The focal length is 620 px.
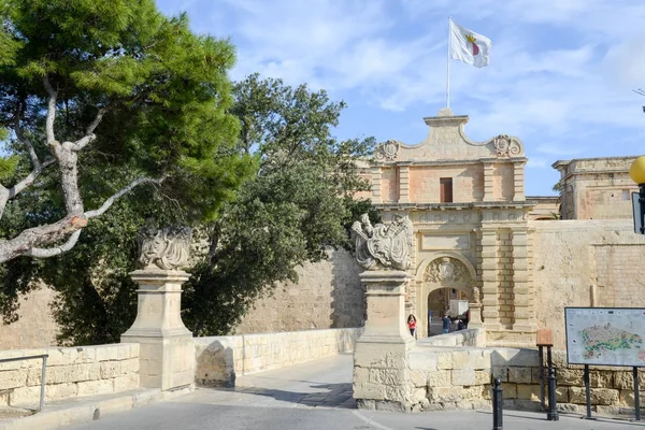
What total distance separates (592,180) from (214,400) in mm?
27245

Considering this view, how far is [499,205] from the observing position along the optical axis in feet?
80.1

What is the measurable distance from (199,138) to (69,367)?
395 centimetres

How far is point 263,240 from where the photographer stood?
1480 centimetres

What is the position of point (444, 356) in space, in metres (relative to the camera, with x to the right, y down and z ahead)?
(1.64, 1.90, 8.31)

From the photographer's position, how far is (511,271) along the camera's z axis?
80.6 ft

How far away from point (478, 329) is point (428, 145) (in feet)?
30.3

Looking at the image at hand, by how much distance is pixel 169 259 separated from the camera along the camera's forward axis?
31.2 ft

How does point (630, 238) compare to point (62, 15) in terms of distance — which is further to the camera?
point (630, 238)

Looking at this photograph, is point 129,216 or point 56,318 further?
point 56,318

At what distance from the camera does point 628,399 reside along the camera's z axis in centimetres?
763

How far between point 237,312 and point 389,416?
9.63 m

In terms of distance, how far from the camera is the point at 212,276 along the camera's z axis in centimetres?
1627

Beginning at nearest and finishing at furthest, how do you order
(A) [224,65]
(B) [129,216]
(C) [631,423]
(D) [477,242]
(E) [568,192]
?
1. (C) [631,423]
2. (A) [224,65]
3. (B) [129,216]
4. (D) [477,242]
5. (E) [568,192]

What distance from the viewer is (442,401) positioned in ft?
27.1

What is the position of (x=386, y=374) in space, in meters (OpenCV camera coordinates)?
(0.86, 2.14, 8.27)

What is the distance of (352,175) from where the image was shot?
2381cm

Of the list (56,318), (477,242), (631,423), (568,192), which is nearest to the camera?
(631,423)

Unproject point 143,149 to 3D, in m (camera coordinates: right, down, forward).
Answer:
(-3.11, -1.13, 10.73)

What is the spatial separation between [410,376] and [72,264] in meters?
9.62

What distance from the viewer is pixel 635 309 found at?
24.5 ft

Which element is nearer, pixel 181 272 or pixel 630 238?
pixel 181 272

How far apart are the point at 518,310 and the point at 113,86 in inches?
781
